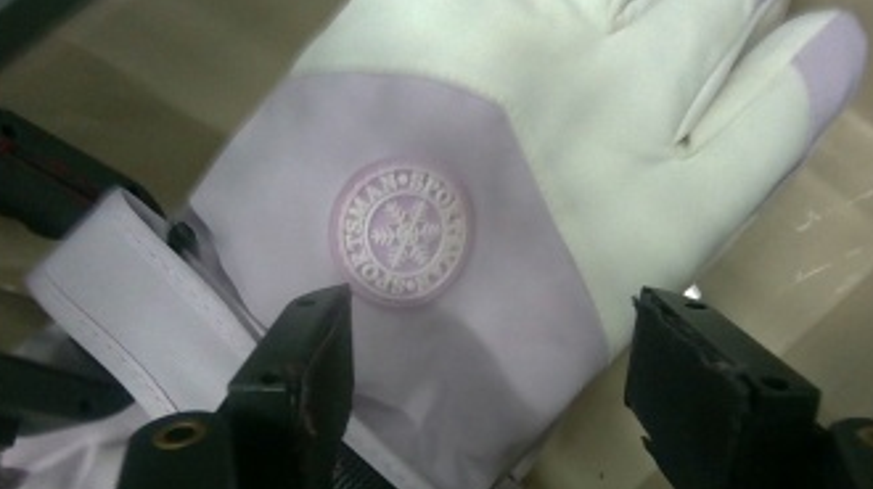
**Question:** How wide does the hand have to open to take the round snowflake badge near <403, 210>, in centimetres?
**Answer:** I'd put it at 2.8 cm.

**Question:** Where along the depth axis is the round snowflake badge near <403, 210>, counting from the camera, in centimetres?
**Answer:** Somewhere near 11.7 cm.

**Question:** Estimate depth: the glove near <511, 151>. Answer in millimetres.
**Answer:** It's roughly 120 mm from the lens.

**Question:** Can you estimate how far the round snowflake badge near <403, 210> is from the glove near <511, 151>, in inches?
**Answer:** Close to 1.0 in.

